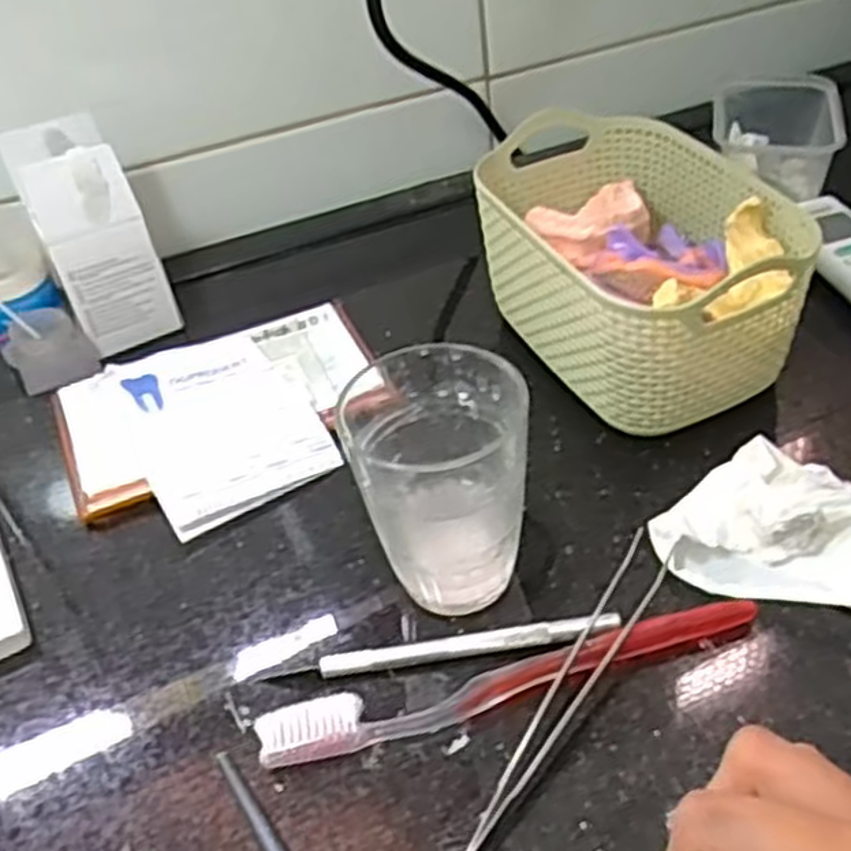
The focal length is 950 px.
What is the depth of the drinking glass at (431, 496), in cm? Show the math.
Edge pixels: (433, 342), (433, 614)
Real size parallel to the image plane ≈ 10.7 cm
Size in pixels = 614 - 342 = 272 px
Depth = focal length · real size / size in pixels = 950 · 10.7 / 272 = 37.4 cm
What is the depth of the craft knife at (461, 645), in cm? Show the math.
Edge pixels: (256, 678), (620, 622)
Real size parallel to the image plane ≈ 14.1 cm
Size in pixels = √((620 - 256)² + (678 - 622)²) = 368 px
Depth = focal length · real size / size in pixels = 950 · 14.1 / 368 = 36.4 cm
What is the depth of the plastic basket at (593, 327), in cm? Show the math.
Edge pixels: (483, 243), (821, 243)
Real size parallel to the image plane ≈ 17.0 cm
Size in pixels = 821 - 483 = 338 px
Depth = focal length · real size / size in pixels = 950 · 17.0 / 338 = 47.8 cm
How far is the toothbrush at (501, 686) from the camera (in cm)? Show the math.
Edge pixels: (258, 743), (756, 619)
Real size parallel to the image plane ≈ 19.0 cm
Size in pixels = √((756 - 258)² + (743 - 619)²) = 513 px
Depth = focal length · real size / size in pixels = 950 · 19.0 / 513 = 35.2 cm
